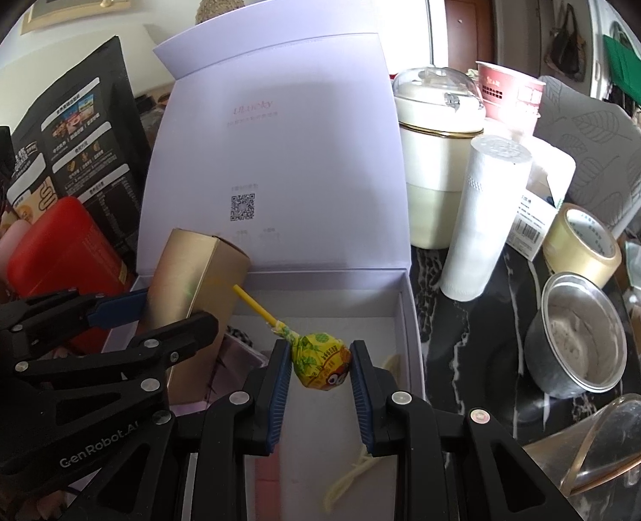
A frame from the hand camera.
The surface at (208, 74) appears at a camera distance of 20 cm.
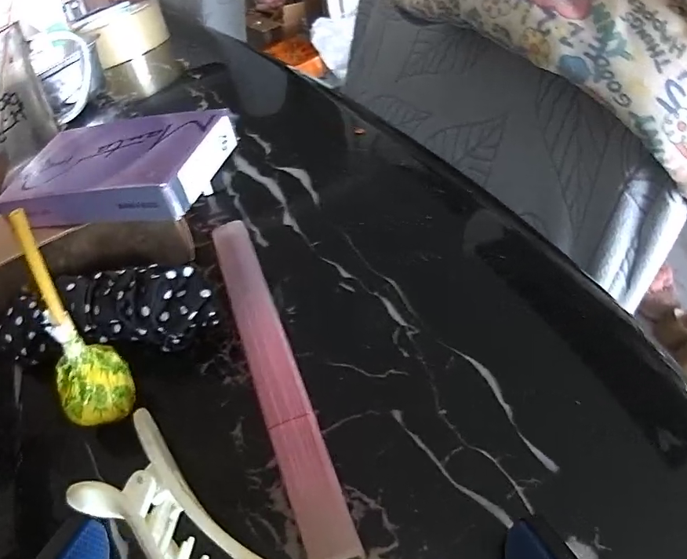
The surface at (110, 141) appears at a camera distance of 16 cm.
